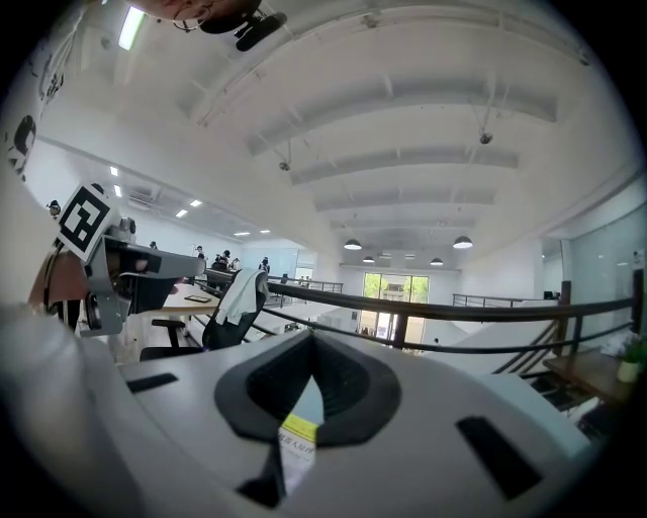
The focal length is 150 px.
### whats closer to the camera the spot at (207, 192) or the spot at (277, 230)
The spot at (207, 192).

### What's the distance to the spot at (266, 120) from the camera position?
Roughly 6.8 ft.

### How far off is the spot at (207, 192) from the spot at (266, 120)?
Roughly 5.3 ft.

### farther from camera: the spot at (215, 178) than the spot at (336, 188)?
No.

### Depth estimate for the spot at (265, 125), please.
Roughly 7.2 ft.

